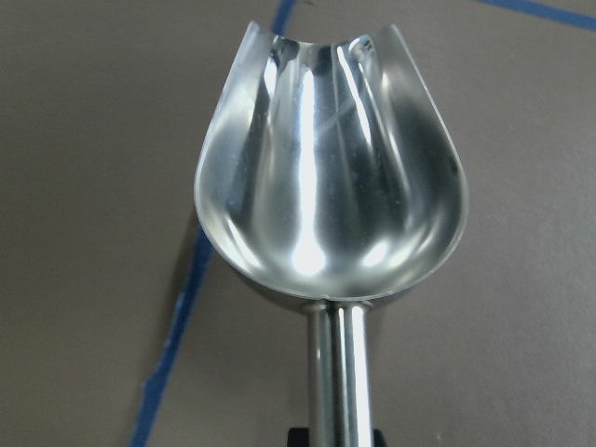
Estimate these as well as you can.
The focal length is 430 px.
real distance the spot at pixel [311, 374] to the spot at pixel [331, 253]:
4.2 cm
camera-to-spot at pixel [112, 185] distance:
21.6 cm
the spot at pixel [379, 177] observed depth:
16.5 cm
the spot at pixel [331, 253] camera range:
14.8 cm
the spot at pixel [311, 374] range from camera:
12.3 cm
sensor-to-spot at pixel [571, 341] distance:
19.9 cm
depth order the spot at pixel [364, 250] vs the spot at pixel [195, 89] - farther:
The spot at pixel [195, 89]
